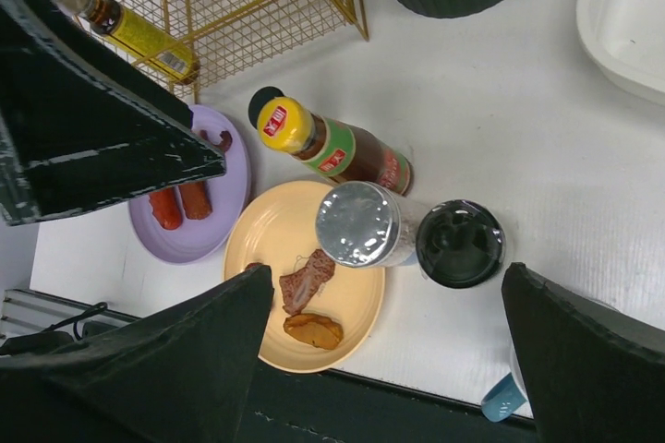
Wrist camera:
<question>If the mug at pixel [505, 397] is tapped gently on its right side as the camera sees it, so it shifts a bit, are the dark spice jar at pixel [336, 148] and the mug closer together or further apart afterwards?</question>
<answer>Closer together.</answer>
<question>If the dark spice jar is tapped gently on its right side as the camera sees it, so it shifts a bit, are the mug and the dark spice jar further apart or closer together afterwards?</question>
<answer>Further apart.</answer>
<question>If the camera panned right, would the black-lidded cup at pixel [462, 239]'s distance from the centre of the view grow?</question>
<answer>No.</answer>
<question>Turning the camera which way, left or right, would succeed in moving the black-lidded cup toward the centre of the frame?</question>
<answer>Right.</answer>
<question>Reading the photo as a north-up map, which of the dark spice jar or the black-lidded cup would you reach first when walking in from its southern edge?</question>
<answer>The black-lidded cup.</answer>
